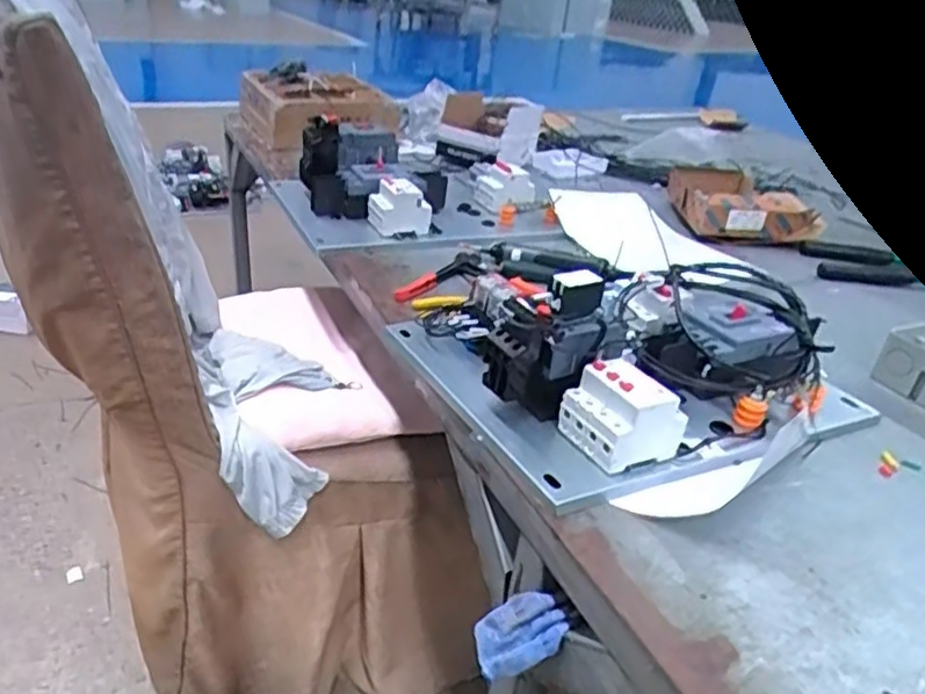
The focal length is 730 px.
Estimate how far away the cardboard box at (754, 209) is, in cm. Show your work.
Endpoints: (668, 201), (819, 213)
True size ≈ 26.4 cm
Size in the image = √((819 − 668)² + (213 − 201)²) = 151 px
Depth = focal length × true size / size in the image = 730 × 26.4 / 151 = 127.6 cm
